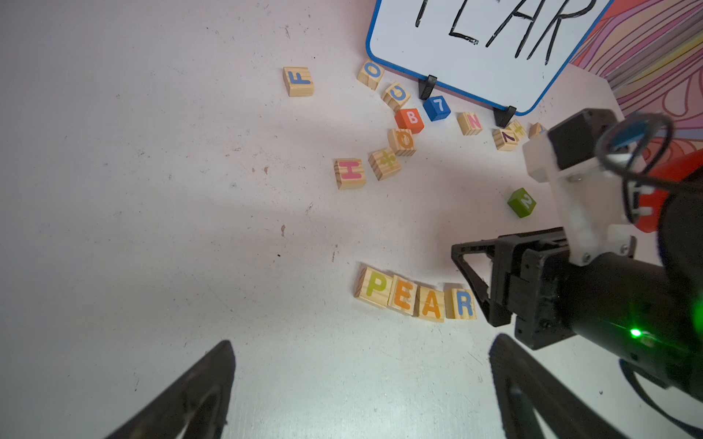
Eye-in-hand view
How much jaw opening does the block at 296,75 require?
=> roughly 3.1 centimeters
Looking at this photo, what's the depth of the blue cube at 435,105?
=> roughly 35.5 centimeters
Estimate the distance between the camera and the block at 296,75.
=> roughly 29.0 centimeters
